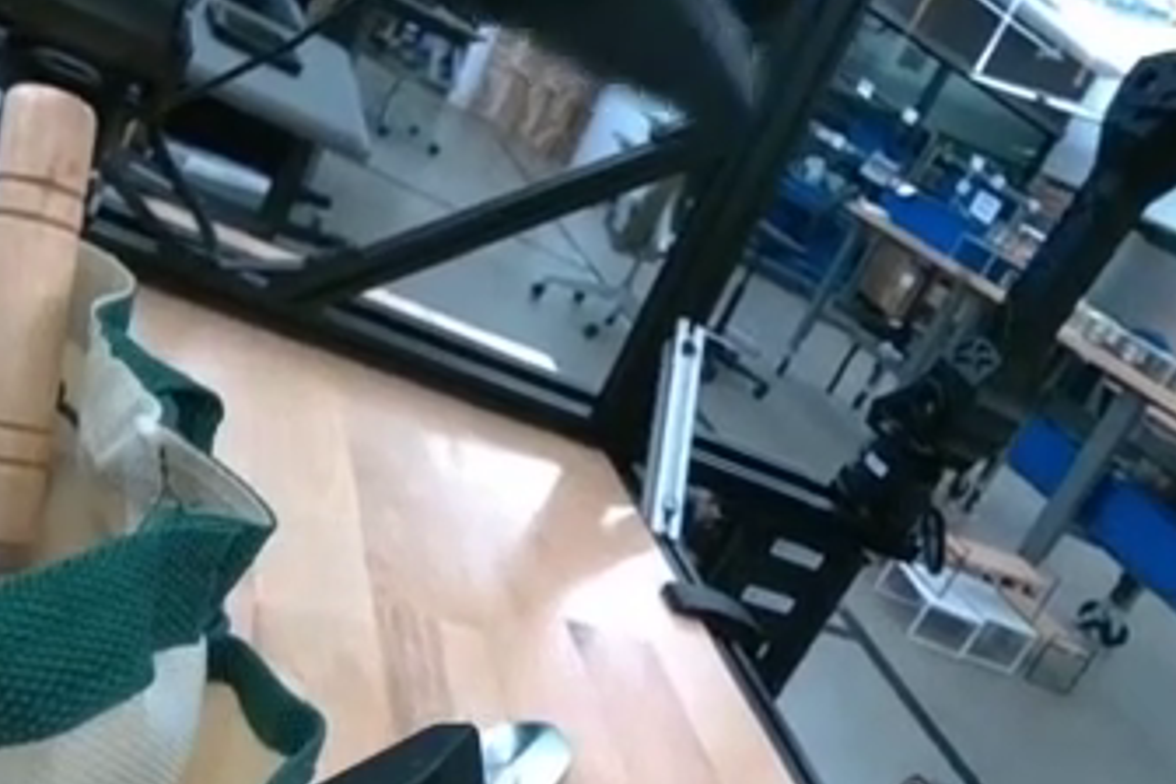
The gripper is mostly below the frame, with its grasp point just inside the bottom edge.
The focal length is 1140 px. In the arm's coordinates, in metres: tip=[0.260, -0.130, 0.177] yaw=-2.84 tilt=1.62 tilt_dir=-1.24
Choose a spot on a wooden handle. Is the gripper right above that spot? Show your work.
Wooden handle: pixel (47, 127)
Where the gripper would land: below the picture
Offset right in the picture ≈ -0.164 m
Offset up in the picture ≈ 0.133 m
Picture right, in the arm's axes = (cos(yaw), sin(yaw)) = (cos(-2.84), sin(-2.84)) = (-0.955, -0.297)
Picture up, in the arm's axes = (-sin(yaw), cos(yaw)) = (0.297, -0.955)
Move = offset right × picture right + offset up × picture up = -0.164 × (-0.955, -0.297) + 0.133 × (0.297, -0.955) = (0.196, -0.078) m
Target = tip + move = (0.260, -0.130) + (0.196, -0.078) = (0.456, -0.208) m
Distance to move = √(0.196² + (-0.078)²) = 0.211 m
Lined up (within 0.02 m)? 0.211 ≥ 0.02, so no
